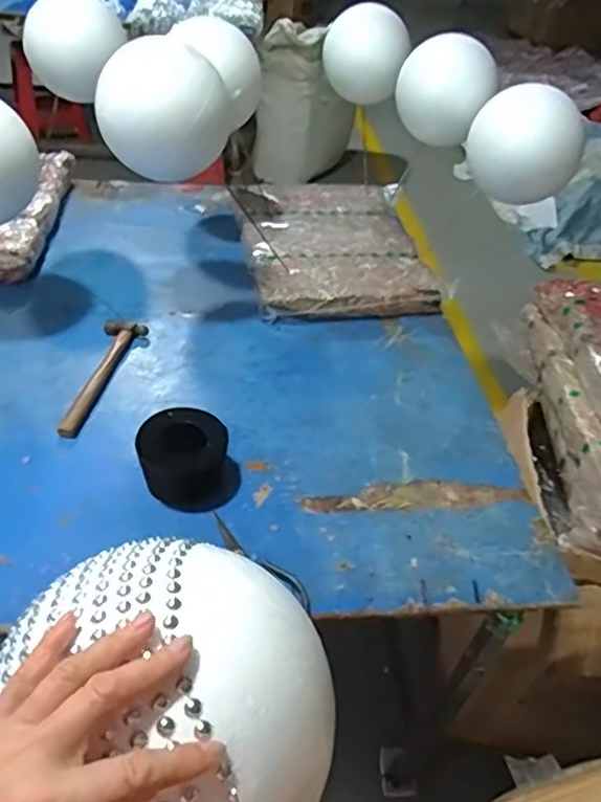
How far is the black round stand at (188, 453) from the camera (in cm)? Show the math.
Opposite edges: (140, 465), (238, 465)
Real span ~ 12.9 cm
Span in pixels = 238 - 140 = 98 px
Focal length ~ 640 px
Depth = focal length * real span / span in pixels = 640 * 12.9 / 98 = 84.2 cm
